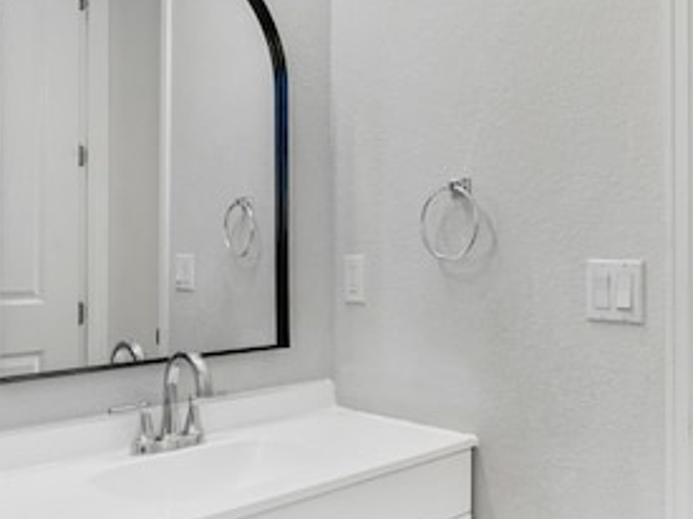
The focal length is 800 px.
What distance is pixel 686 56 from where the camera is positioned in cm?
126

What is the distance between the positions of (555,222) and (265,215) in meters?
0.67

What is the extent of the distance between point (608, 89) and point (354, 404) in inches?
35.9

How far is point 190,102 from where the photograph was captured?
1.74m

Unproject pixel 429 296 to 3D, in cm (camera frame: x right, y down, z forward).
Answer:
(18, 8, 167)

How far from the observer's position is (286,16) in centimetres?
185

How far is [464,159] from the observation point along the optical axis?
160 centimetres

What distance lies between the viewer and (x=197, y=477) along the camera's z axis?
1524 millimetres

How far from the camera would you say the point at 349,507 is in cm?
133

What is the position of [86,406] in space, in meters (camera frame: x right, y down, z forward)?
(-0.48, 0.28, 1.56)

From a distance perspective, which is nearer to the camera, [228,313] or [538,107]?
[538,107]

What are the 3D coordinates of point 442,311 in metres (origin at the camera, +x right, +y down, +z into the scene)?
(0.20, 0.11, 1.64)

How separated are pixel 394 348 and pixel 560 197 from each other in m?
0.53

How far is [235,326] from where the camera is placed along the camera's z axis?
69.4 inches

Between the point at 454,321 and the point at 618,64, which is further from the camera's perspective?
the point at 454,321

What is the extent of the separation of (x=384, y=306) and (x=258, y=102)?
1.73 feet

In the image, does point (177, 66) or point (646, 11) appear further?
point (177, 66)

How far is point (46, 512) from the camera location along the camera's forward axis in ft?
3.99

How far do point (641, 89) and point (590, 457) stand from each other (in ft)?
2.13

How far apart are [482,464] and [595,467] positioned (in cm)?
25

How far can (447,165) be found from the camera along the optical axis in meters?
1.64
